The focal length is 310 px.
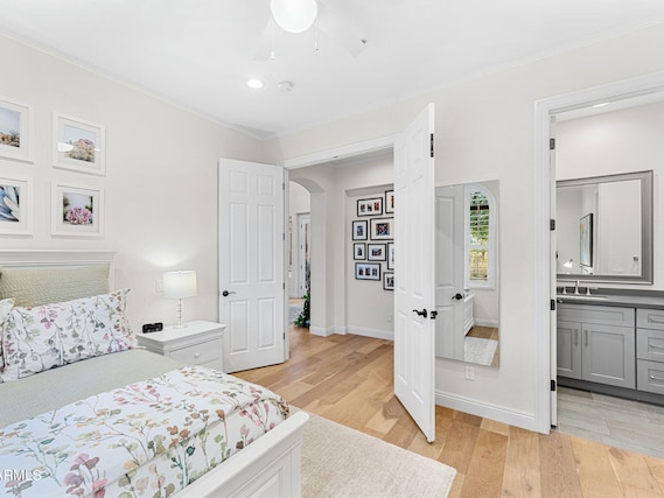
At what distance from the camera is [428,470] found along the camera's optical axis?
6.20ft

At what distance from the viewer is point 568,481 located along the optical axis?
1808mm

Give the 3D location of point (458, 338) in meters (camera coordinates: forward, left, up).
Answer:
(2.65, -1.06, -0.76)

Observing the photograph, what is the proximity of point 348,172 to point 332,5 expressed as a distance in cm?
315

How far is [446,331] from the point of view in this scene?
8.87 ft

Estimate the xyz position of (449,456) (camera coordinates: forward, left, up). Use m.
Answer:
(2.03, -0.76, -1.34)

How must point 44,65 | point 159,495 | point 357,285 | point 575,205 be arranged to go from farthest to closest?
point 357,285 → point 575,205 → point 44,65 → point 159,495

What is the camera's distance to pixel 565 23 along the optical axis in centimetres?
199

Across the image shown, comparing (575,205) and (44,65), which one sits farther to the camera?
(575,205)

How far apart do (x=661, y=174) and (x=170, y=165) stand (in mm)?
4634

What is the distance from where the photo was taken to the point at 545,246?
2.25 m

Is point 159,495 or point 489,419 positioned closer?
point 159,495

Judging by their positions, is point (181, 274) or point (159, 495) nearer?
point (159, 495)

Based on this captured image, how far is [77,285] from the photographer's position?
2106mm

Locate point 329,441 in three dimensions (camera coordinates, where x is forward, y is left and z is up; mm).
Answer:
(2197, 16, -1347)

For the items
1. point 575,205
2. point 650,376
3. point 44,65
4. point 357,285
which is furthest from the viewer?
point 357,285

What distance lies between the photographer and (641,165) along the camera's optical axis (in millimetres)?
3048

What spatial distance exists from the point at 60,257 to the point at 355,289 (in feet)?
12.1

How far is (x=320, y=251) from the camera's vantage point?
16.6 feet

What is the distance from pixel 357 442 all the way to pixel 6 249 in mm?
2658

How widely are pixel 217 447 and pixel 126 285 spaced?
211cm

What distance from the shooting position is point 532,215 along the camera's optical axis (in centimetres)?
229

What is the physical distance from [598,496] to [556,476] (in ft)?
0.62
